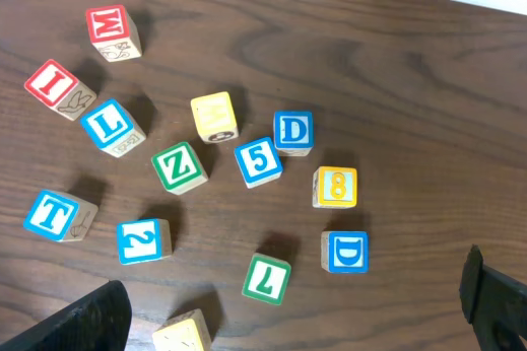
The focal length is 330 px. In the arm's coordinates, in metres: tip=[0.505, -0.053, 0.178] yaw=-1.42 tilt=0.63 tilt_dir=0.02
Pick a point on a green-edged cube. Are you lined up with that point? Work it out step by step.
Green-edged cube: pixel (269, 270)
Going straight down, the gripper lands at: (268, 267)
Gap right in the image ~ 0.001 m
Gap up in the image ~ -0.002 m
Image right, in the arm's axes = (cos(yaw), sin(yaw)) = (cos(-1.42), sin(-1.42)) = (0.150, -0.989)
Image up, in the arm's axes = (-sin(yaw), cos(yaw)) = (0.989, 0.150)
Move = gap right * image right + gap up * image up = 0.001 * (0.150, -0.989) + (-0.002) * (0.989, 0.150) = (-0.002, -0.001) m
Goal = tip + move = (0.505, -0.053) + (-0.002, -0.001) = (0.503, -0.054) m
Distance to move = sqrt((-0.002)**2 + (-0.001)**2) = 0.002 m
Lined up (within 0.02 m)? 0.002 < 0.02, so yes
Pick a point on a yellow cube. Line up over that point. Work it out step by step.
Yellow cube: pixel (213, 113)
Going straight down, the gripper lands at: (268, 267)
Gap right in the image ~ -0.046 m
Gap up in the image ~ 0.118 m
Image right, in the arm's axes = (cos(yaw), sin(yaw)) = (cos(-1.42), sin(-1.42)) = (0.150, -0.989)
Image up, in the arm's axes = (-sin(yaw), cos(yaw)) = (0.989, 0.150)
Move = gap right * image right + gap up * image up = -0.046 * (0.150, -0.989) + 0.118 * (0.989, 0.150) = (0.110, 0.063) m
Goal = tip + move = (0.505, -0.053) + (0.110, 0.063) = (0.615, 0.010) m
Distance to move = sqrt(0.110**2 + 0.063**2) = 0.127 m
Lined up before moving (within 0.02 m)? 0.127 >= 0.02, so no
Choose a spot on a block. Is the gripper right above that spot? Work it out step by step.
Block: pixel (53, 85)
Going straight down, the gripper lands at: (268, 267)
Gap right in the image ~ -0.168 m
Gap up in the image ~ 0.134 m
Image right, in the arm's axes = (cos(yaw), sin(yaw)) = (cos(-1.42), sin(-1.42)) = (0.150, -0.989)
Image up, in the arm's axes = (-sin(yaw), cos(yaw)) = (0.989, 0.150)
Move = gap right * image right + gap up * image up = -0.168 * (0.150, -0.989) + 0.134 * (0.989, 0.150) = (0.107, 0.186) m
Goal = tip + move = (0.505, -0.053) + (0.107, 0.186) = (0.612, 0.133) m
Distance to move = sqrt(0.107**2 + 0.186**2) = 0.215 m
Lined up (within 0.02 m)? 0.215 >= 0.02, so no
